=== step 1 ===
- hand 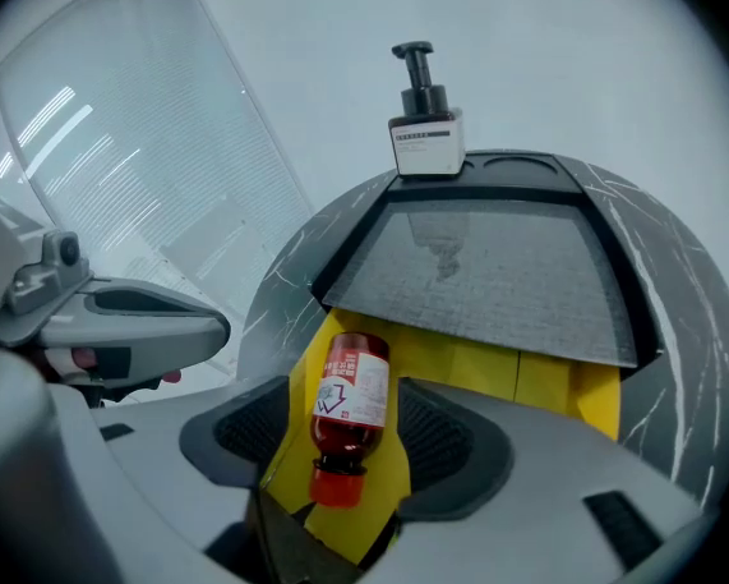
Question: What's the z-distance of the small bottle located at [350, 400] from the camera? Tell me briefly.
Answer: 10.0 centimeters from the camera.

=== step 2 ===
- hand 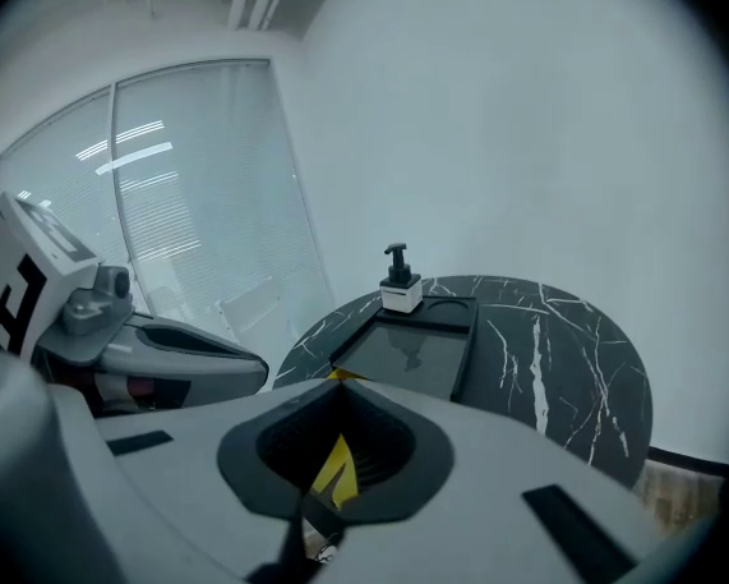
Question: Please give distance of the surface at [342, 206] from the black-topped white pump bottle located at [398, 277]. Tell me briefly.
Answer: The distance is about 85.1 centimeters.

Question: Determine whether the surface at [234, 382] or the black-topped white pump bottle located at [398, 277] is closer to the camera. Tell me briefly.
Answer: The surface at [234, 382] is in front.

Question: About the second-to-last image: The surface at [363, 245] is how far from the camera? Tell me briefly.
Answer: Its depth is about 17.0 centimeters.

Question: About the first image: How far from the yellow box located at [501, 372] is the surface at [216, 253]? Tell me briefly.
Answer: Estimated: 73.4 centimeters.

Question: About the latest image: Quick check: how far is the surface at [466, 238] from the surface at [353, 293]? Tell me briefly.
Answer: They're about 76.4 centimeters apart.

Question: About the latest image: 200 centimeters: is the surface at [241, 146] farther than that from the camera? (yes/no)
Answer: no

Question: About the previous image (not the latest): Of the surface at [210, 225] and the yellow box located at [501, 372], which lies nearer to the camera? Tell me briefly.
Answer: the yellow box located at [501, 372]

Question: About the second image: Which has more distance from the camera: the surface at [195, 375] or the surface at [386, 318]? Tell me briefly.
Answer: The surface at [386, 318] is further.

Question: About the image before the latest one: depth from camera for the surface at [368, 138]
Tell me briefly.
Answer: It's roughly 64.9 centimeters from the lens.

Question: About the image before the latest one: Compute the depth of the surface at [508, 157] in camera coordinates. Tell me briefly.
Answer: 17.9 centimeters or so.

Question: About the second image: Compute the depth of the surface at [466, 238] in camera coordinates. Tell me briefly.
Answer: That's 71.8 centimeters.

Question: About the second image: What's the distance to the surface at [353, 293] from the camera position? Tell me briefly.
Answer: Approximately 126.4 centimeters.

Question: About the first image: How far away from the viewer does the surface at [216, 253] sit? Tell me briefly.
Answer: 52.3 centimeters.

